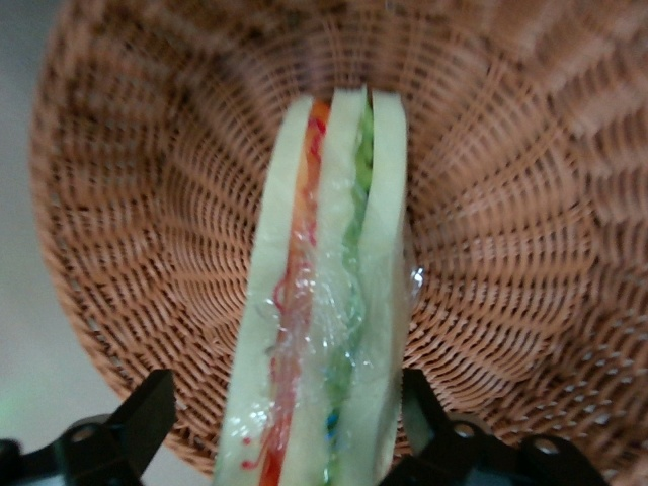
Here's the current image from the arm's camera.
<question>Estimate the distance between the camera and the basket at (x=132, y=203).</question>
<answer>20.6 centimetres.</answer>
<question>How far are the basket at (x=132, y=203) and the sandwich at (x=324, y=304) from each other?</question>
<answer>13.9 centimetres.</answer>
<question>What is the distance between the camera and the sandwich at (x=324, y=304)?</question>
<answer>12.0 centimetres.</answer>
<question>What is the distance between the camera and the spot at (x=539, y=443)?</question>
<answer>9.9 centimetres.</answer>
